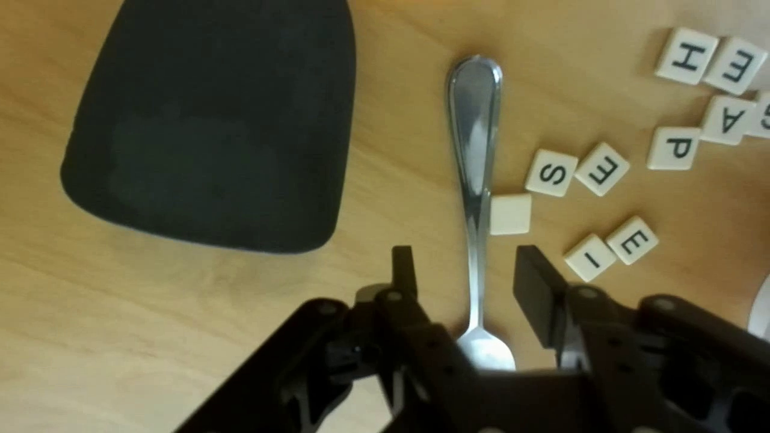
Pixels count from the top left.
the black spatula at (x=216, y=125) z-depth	0.15 meters
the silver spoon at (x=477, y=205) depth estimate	0.20 meters
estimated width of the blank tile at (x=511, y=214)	0.02 meters
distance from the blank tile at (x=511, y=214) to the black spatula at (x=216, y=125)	0.13 meters
